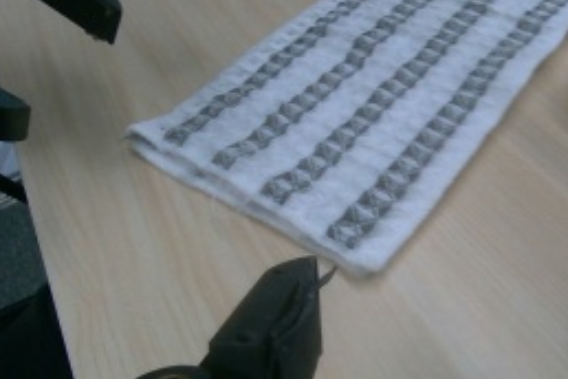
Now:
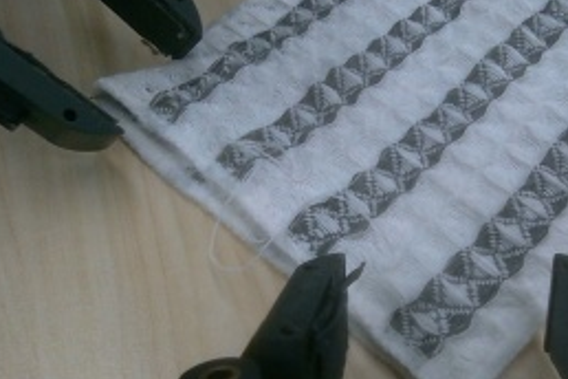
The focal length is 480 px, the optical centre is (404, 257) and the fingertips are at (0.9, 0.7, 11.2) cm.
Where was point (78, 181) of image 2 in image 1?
[119, 188]
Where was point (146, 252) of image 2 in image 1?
[168, 221]
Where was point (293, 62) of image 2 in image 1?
[256, 104]
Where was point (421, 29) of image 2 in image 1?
[338, 77]
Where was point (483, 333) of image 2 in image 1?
[383, 233]
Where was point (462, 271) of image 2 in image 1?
[368, 201]
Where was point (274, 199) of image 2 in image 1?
[250, 177]
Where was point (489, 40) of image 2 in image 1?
[382, 78]
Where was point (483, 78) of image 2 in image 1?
[378, 99]
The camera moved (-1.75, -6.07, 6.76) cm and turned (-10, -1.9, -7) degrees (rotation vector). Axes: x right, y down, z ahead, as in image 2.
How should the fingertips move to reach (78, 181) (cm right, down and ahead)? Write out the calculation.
Same point in image 1: (119, 188)
Lens distortion: small
With the camera's turn undone = (119, 188) rotated by (10, 1.9, 7) degrees = (143, 67)
Shift in y = 67 - 181 = -114 px
Pixels from centre = 67 - 257 = -190 px
Depth = (focal length * move down - pixels from centre * move ahead) / shift = (480 * (-6.07) - (-190) * 6.76) / (-114) = (-2913.6 - (-1284.4)) / (-114) = -1629.2 / (-114) = 14.3 cm
Right of the camera = (x - centre x) * depth / focal length = (78 - 404) * 14.3 / 480 = -9.7 cm
Down from the camera = (y - centre y) * depth / focal length = (181 - 257) * 14.3 / 480 = -2.3 cm
Offset = (right, down, depth) - fingertips = (-9.7, -2.3, 14.3) - (0.9, 0.7, 11.2) = (-10.6, -3.0, 3.1) cm
Between the fingers? no
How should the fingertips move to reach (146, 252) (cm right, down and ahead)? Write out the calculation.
Same point in image 1: (168, 221)
Lens distortion: small
With the camera's turn undone = (168, 221) rotated by (10, 1.9, 7) degrees = (191, 108)
Shift in y = 108 - 252 = -144 px
Pixels from centre = 108 - 257 = -149 px
Depth = (focal length * move down - pixels from centre * move ahead) / shift = (480 * (-6.07) - (-149) * 6.76) / (-144) = (-2913.6 - (-1007.24)) / (-144) = -1906.36 / (-144) = 13.2 cm
Right of the camera = (x - centre x) * depth / focal length = (146 - 404) * 13.2 / 480 = -7.1 cm
Down from the camera = (y - centre y) * depth / focal length = (252 - 257) * 13.2 / 480 = -0.1 cm
Offset = (right, down, depth) - fingertips = (-7.1, -0.1, 13.2) - (0.9, 0.7, 11.2) = (-8.0, -0.8, 2.0) cm
Between the fingers? no
